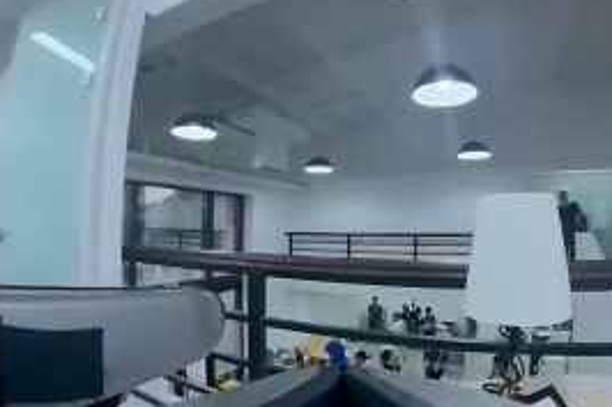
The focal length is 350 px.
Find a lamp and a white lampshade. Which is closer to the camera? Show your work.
Lamp: at (442, 83), depth ≈ 238.8 cm
White lampshade: at (518, 283), depth ≈ 40.5 cm
Compare the depths: 40.5 < 238.8
Answer: white lampshade
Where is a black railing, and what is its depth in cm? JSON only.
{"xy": [376, 272], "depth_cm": 97.6}
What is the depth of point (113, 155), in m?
1.308
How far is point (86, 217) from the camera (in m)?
1.206
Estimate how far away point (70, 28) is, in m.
1.176
